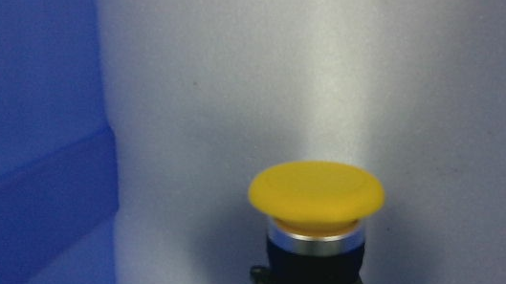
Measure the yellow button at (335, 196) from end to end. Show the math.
Real size ≈ 4.3 cm
Edges: (249, 196), (384, 196)
Size in the image = 384 - 249 = 135 px
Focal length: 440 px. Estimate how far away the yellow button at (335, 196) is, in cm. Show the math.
Distance from the camera = focal length * real size / size in the image = 440 * 4.3 / 135 = 14.0 cm
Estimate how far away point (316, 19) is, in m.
0.174
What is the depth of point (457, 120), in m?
0.178
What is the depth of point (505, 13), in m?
0.165
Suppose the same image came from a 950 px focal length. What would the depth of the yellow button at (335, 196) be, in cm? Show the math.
Distance from the camera = focal length * real size / size in the image = 950 * 4.3 / 135 = 30.3 cm
